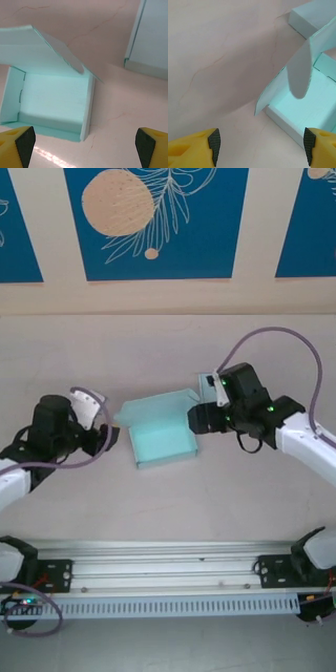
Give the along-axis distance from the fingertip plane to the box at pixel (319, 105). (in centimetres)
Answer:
14.0
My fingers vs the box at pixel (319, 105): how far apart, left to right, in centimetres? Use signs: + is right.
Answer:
10.6
